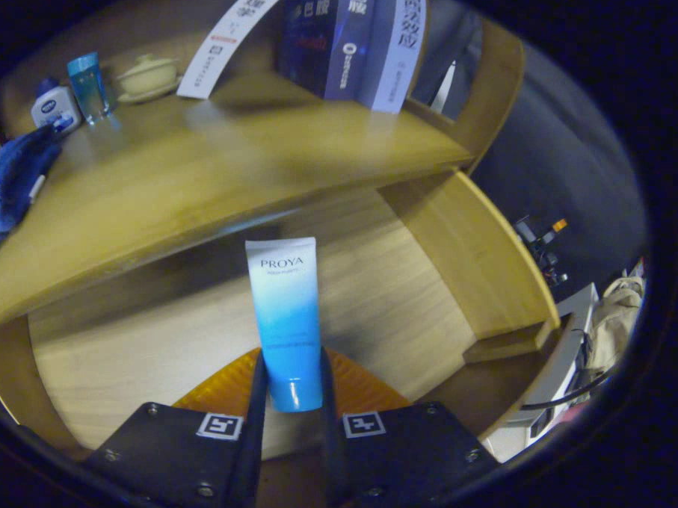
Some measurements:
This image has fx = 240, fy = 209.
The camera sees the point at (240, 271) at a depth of 20.4 cm.
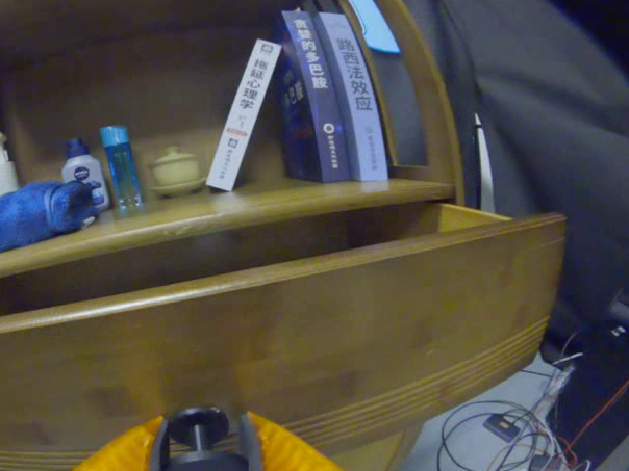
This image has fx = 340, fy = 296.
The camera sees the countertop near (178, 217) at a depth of 24.9 cm.
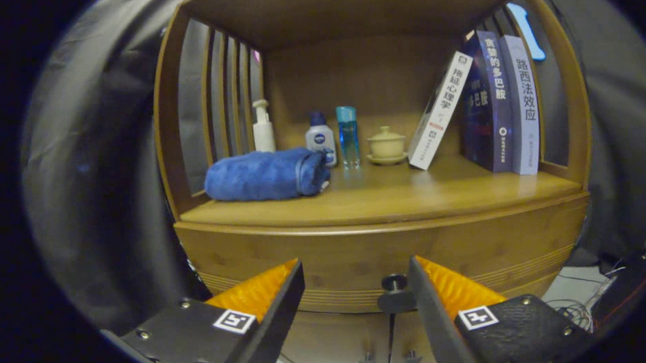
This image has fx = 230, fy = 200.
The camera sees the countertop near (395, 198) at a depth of 24.2 cm.
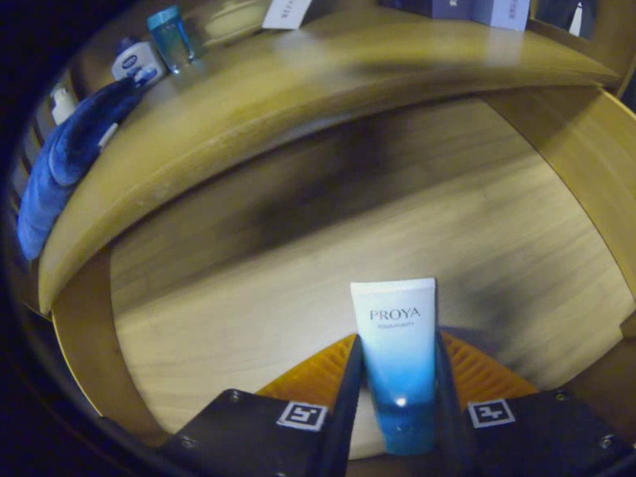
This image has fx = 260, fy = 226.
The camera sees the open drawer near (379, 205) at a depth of 19.4 cm.
